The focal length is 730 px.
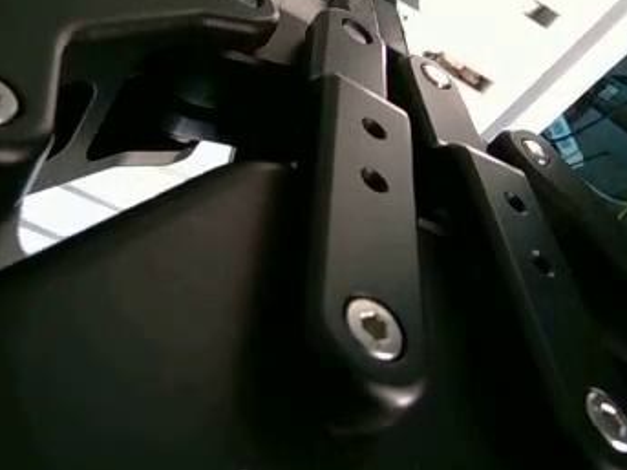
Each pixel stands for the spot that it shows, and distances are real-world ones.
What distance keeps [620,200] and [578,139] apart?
21.6cm

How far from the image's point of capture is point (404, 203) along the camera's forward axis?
92 millimetres

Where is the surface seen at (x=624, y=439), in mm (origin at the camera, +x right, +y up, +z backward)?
(32, -21, -79)

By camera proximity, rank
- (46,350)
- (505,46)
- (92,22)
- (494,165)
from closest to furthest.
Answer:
(46,350) < (92,22) < (494,165) < (505,46)

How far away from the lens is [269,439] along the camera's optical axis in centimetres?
6.8

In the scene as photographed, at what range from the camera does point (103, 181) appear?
1.207 ft

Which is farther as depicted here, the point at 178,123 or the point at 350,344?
the point at 178,123

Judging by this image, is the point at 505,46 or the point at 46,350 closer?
the point at 46,350

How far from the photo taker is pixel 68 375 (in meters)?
0.062

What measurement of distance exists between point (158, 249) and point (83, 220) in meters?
0.328

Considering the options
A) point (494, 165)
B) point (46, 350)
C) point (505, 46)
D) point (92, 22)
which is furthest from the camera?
point (505, 46)

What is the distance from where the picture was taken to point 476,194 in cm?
10.2

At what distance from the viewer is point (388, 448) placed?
7.4 centimetres

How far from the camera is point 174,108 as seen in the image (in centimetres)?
11.6

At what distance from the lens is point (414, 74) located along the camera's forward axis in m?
0.129

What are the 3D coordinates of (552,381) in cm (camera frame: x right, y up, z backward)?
(2.5, -1.5, -8.0)

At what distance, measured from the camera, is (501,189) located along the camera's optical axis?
105 mm

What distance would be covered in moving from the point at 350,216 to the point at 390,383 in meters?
0.021

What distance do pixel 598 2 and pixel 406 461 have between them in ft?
0.865

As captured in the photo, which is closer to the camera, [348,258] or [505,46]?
[348,258]

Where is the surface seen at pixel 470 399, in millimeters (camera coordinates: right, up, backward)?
(18, -18, -85)

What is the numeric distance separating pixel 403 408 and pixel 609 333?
5.4cm
